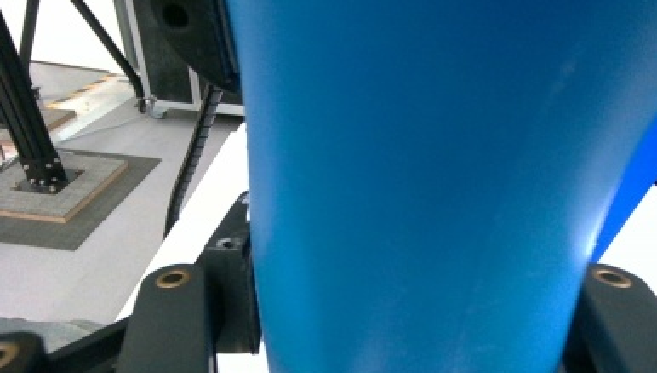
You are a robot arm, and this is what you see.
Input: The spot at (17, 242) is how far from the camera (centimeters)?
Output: The depth is 121.7 cm.
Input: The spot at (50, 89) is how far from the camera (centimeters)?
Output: The depth is 228.7 cm.
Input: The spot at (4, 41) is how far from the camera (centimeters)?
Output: The depth is 117.7 cm.
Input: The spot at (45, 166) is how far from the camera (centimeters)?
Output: The depth is 138.0 cm.
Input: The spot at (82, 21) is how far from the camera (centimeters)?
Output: The depth is 243.2 cm.
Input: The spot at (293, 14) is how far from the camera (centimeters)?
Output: The depth is 3.9 cm.
